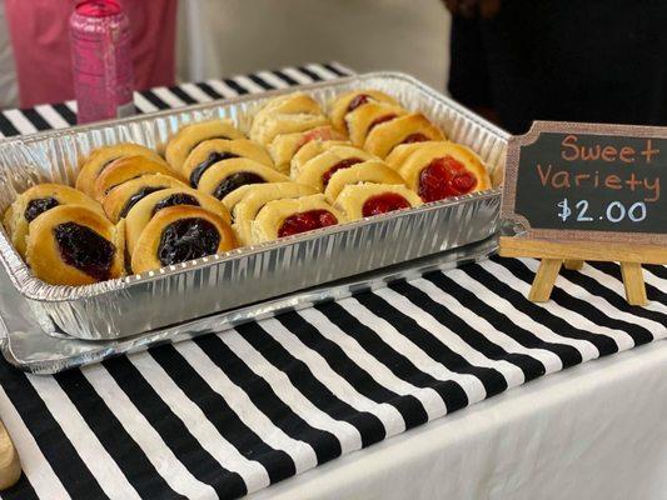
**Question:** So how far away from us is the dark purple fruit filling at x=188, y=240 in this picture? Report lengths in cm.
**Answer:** 122.3 cm.

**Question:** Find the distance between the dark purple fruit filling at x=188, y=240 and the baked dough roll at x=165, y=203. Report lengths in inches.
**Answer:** 2.4 in.

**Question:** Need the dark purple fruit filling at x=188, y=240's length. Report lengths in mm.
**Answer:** 57 mm.

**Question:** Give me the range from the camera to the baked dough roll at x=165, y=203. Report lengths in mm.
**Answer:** 1266 mm.

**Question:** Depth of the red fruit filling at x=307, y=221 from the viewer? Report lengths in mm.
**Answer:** 1263 mm.

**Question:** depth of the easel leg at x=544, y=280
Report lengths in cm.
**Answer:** 127.4 cm.

